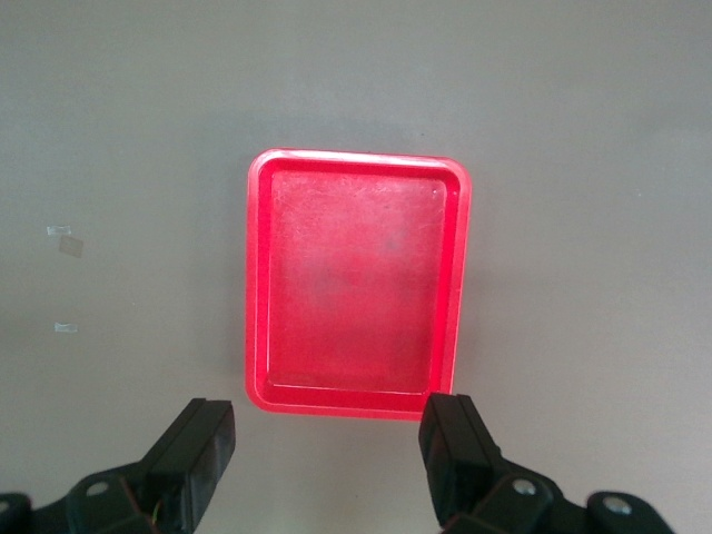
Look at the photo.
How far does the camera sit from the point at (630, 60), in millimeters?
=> ~510 mm
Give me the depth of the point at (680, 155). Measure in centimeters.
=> ~52.7 cm
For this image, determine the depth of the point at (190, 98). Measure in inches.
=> ~20.7 in
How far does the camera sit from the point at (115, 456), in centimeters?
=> ~60.8 cm
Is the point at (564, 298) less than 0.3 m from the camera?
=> no
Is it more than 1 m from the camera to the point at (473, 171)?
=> no
